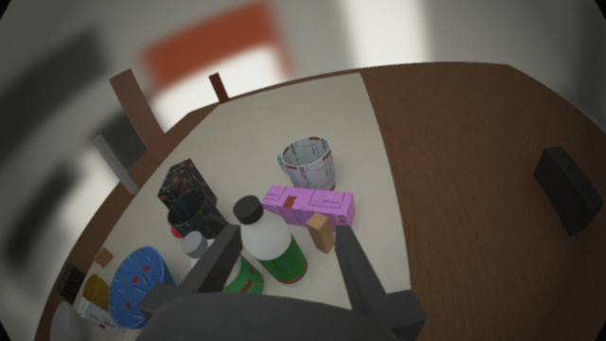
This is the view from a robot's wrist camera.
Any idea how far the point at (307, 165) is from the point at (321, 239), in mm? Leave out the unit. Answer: 124
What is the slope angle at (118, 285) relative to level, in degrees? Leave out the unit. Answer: 69
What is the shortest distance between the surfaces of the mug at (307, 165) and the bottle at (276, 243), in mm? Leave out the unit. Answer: 115
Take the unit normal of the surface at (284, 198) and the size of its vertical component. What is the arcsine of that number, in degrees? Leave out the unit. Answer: 90
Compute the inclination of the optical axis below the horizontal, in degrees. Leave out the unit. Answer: 37
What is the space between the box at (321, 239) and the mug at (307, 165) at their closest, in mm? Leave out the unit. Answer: 84
